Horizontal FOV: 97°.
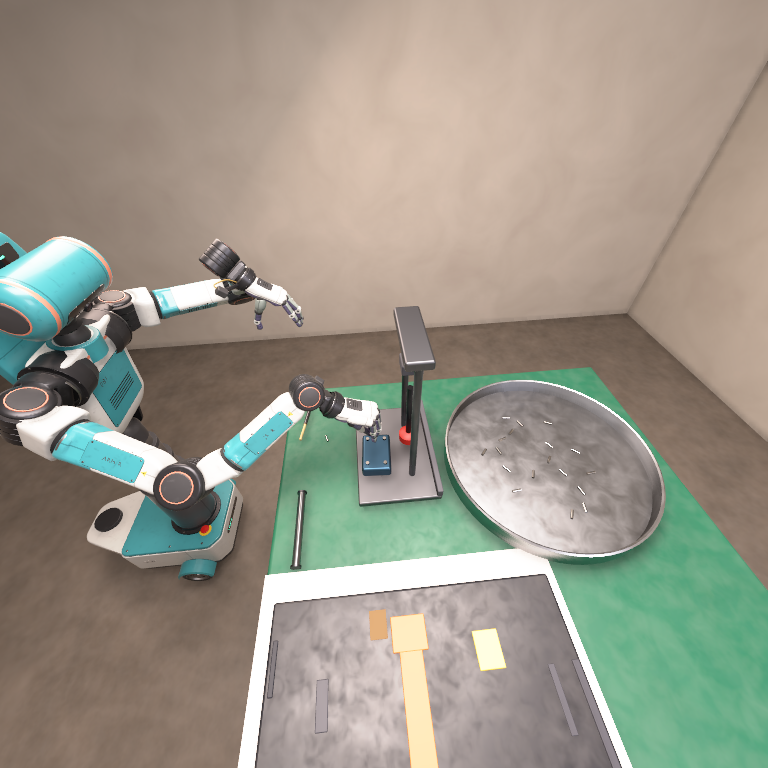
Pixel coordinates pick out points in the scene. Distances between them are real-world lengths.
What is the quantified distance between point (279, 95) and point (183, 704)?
2.583m

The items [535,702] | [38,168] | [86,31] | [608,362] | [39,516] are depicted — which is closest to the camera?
[535,702]

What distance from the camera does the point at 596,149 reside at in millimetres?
1956

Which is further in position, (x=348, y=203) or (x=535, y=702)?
(x=348, y=203)

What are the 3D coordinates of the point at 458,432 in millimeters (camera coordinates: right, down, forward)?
(229, 149, 1045)

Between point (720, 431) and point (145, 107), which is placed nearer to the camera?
point (145, 107)

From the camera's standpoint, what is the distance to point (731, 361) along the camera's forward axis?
6.673 feet

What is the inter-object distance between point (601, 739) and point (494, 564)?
29.9cm

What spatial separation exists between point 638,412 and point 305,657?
2224 mm

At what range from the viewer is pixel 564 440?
3.331 ft

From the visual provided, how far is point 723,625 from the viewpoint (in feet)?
2.269

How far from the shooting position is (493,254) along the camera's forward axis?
234.4cm

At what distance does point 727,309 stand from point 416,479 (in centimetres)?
236.8

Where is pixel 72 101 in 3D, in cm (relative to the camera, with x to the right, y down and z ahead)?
(-148.2, -134.4, 161.5)

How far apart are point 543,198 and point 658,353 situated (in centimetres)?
139.1

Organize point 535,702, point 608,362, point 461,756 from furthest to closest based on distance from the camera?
point 608,362, point 535,702, point 461,756

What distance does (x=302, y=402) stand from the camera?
733 millimetres

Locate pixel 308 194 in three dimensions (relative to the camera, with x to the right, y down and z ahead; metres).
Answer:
(-0.441, -1.107, 1.982)

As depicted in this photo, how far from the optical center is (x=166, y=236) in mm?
2071

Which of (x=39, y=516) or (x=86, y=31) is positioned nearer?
(x=86, y=31)

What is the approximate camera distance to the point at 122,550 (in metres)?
1.337

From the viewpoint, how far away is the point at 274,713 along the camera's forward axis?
603 mm

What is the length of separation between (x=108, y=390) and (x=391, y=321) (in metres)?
1.999
